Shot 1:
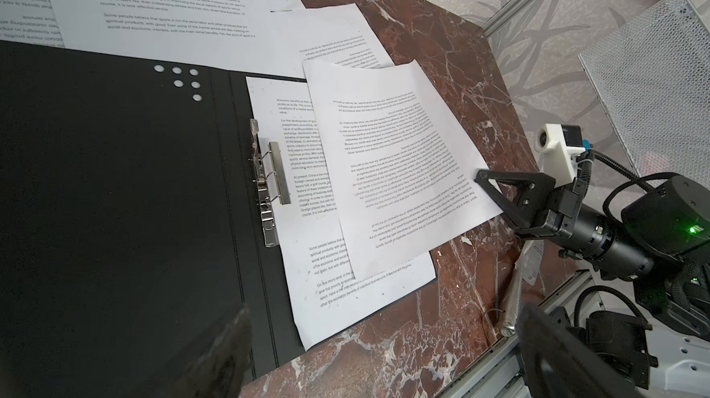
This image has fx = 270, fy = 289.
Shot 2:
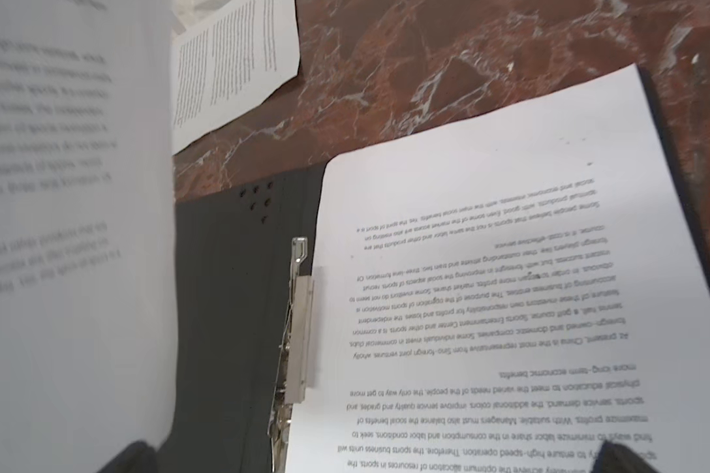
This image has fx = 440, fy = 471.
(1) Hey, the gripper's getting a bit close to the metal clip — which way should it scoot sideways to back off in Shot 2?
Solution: right
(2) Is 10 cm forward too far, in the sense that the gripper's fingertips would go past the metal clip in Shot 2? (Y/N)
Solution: N
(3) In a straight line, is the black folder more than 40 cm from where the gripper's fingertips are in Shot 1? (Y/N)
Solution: N
